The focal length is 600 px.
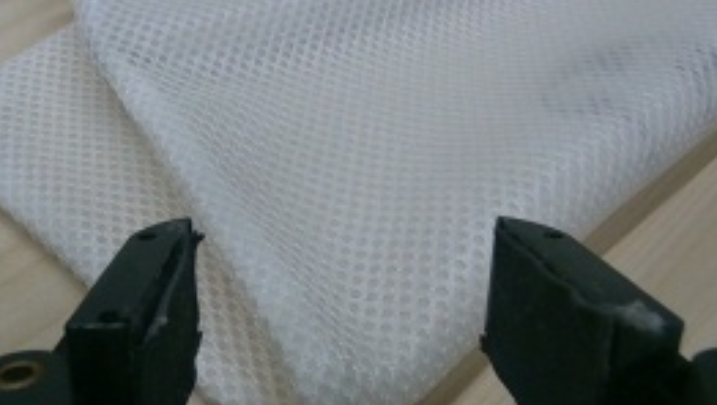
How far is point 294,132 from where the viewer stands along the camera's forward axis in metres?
0.190

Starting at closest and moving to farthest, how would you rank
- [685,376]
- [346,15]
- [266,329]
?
[685,376] < [266,329] < [346,15]

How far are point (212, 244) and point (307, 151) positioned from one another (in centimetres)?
4.5

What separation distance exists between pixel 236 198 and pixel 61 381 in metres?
0.104

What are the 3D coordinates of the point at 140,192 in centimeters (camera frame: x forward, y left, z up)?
(17.7, 6.7, 0.3)

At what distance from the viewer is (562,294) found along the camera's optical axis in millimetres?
79

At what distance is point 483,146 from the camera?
0.186m

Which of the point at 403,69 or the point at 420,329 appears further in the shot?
the point at 403,69

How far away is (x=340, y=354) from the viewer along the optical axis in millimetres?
138

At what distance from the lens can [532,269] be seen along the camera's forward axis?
8.6 cm

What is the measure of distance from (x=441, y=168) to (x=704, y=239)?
0.288 ft

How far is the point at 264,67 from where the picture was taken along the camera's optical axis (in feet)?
0.674

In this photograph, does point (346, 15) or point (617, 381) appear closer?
point (617, 381)

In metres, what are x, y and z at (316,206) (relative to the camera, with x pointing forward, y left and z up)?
(0.171, 0.013, -0.001)

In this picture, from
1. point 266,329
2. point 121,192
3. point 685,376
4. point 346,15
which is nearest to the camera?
point 685,376

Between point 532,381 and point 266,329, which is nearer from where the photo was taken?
point 532,381

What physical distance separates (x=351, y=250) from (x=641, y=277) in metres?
0.089

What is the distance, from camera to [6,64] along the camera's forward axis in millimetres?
201

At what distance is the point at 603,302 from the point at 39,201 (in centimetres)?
15.9

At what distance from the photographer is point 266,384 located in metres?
0.144

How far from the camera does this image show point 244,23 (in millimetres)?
211

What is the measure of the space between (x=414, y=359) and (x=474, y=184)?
5.6 centimetres

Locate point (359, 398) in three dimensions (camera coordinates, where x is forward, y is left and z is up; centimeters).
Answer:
(13.5, 0.0, -4.5)
